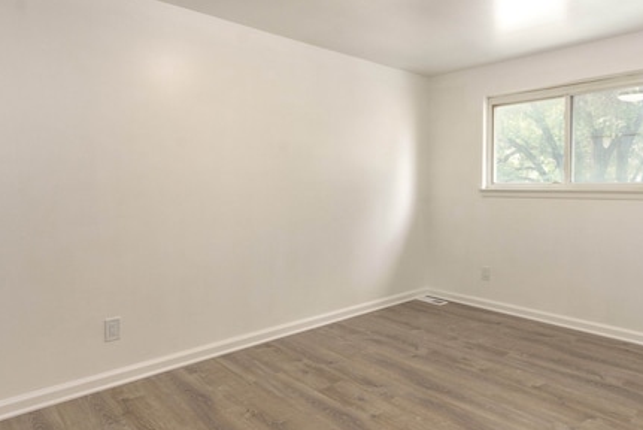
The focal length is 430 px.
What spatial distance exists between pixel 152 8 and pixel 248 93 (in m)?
0.81

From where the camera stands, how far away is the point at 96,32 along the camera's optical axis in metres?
2.53

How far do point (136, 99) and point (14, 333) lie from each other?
143 cm

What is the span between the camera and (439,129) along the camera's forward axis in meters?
4.50

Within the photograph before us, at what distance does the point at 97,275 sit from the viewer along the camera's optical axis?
2624 millimetres

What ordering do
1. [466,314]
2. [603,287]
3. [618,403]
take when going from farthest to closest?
[466,314], [603,287], [618,403]

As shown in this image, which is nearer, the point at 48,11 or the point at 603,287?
the point at 48,11

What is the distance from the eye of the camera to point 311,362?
2972mm

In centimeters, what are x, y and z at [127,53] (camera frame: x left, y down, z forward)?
(117, -99, 264)

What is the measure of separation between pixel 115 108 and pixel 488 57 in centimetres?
310

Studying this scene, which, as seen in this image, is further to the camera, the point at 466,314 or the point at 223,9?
the point at 466,314

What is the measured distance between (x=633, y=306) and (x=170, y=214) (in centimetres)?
345

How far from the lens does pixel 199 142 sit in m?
2.97

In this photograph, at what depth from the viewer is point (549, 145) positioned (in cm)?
371

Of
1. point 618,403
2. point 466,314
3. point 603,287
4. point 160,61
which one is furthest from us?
point 466,314

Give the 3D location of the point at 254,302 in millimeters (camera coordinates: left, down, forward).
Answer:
(494, 651, 3328)

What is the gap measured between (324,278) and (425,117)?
6.92ft

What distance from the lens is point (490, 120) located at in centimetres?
410

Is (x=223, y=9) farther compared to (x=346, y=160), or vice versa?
(x=346, y=160)

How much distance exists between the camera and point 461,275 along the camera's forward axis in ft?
14.2

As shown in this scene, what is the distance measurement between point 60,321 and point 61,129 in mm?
1062

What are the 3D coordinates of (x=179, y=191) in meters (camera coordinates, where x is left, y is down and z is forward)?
(0.92, -0.16, 2.90)

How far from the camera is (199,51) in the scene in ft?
9.59
